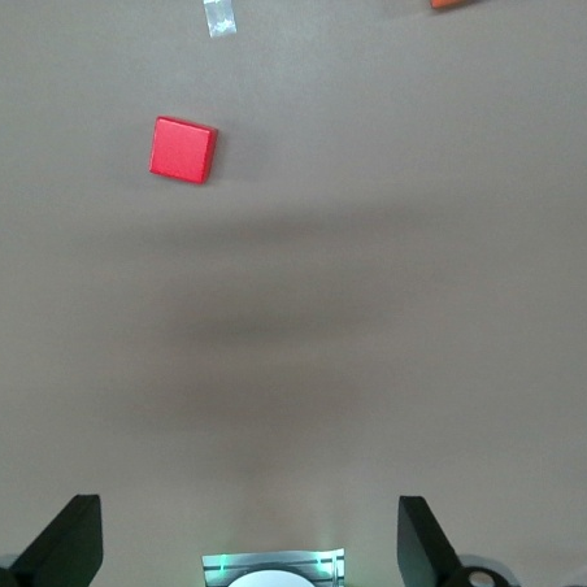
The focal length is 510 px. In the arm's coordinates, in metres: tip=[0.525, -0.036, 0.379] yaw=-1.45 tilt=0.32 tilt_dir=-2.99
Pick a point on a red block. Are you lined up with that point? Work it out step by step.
Red block: pixel (182, 143)
Going straight down, the gripper lands at: (268, 228)
Gap right in the picture: about -0.073 m
Gap up in the picture: about 0.088 m
Picture right, in the arm's axes = (cos(yaw), sin(yaw)) = (cos(-1.45), sin(-1.45)) = (0.121, -0.993)
Picture up, in the arm's axes = (-sin(yaw), cos(yaw)) = (0.993, 0.121)
Move = gap right * picture right + gap up * picture up = -0.073 * (0.121, -0.993) + 0.088 * (0.993, 0.121) = (0.079, 0.083) m
Target = tip + move = (0.525, -0.036) + (0.079, 0.083) = (0.604, 0.047) m
Length of the move = sqrt(0.079^2 + 0.083^2) = 0.115 m
Lined up (within 0.02 m)? 0.115 >= 0.02, so no
